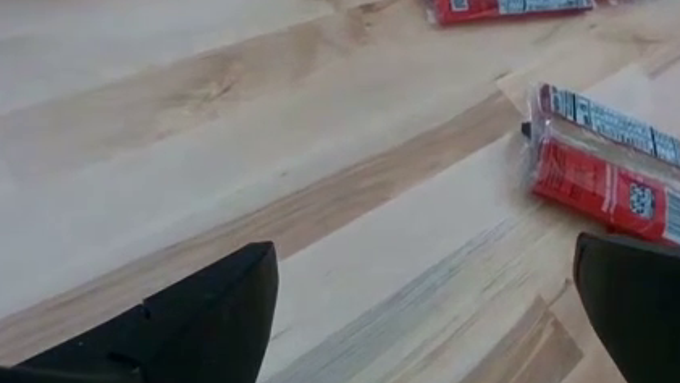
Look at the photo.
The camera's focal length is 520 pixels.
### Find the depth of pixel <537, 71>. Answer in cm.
38.0

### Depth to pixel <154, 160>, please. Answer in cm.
26.6

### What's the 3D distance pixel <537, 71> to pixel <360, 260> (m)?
0.215

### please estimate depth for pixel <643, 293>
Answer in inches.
3.1

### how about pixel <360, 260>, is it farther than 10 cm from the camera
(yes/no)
Yes

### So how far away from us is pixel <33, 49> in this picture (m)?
0.275

